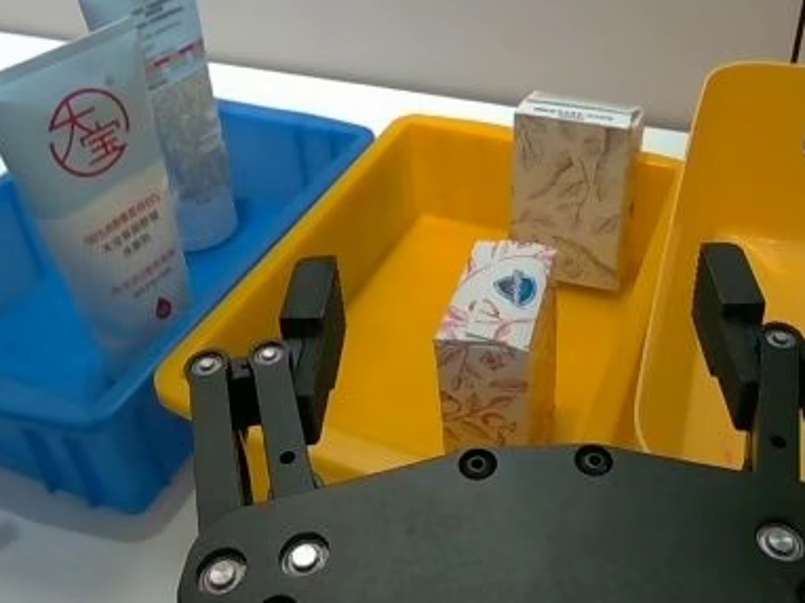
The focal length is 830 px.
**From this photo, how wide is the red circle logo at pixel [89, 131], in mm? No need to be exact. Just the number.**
33

